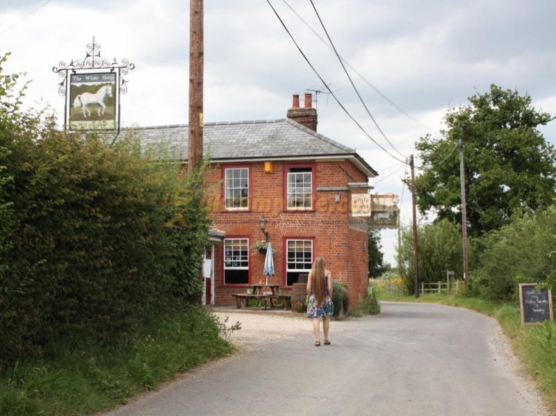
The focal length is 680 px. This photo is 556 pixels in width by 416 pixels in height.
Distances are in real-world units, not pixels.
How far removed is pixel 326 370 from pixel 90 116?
7.16 m

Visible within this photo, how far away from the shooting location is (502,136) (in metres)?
42.4

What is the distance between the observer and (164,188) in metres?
10.3

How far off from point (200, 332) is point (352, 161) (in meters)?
14.2

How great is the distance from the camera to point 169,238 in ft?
34.9

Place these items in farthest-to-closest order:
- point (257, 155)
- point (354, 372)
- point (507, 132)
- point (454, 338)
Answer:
point (507, 132)
point (257, 155)
point (454, 338)
point (354, 372)

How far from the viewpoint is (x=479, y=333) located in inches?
663

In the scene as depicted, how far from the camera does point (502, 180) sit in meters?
41.4

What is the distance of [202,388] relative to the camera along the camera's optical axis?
839 cm

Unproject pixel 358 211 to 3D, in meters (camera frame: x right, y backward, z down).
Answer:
(2.76, -23.06, 0.12)

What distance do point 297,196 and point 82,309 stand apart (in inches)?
639

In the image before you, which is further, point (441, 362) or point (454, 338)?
point (454, 338)

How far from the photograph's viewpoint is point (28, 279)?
6691 mm

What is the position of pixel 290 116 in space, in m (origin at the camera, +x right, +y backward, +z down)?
(0.51, -26.81, -3.64)

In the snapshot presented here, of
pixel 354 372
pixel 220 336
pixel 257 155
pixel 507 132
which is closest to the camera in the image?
pixel 354 372

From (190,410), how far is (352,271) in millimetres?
17266

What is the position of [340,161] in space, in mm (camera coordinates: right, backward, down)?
(2139, -23234, -1602)

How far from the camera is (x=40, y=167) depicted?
22.5ft

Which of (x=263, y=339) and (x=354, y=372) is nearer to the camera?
(x=354, y=372)

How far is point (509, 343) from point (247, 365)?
21.9 ft

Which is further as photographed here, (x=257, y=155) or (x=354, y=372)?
(x=257, y=155)

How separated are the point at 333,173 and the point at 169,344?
14529 millimetres

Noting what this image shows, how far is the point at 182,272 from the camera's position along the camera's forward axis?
36.8ft
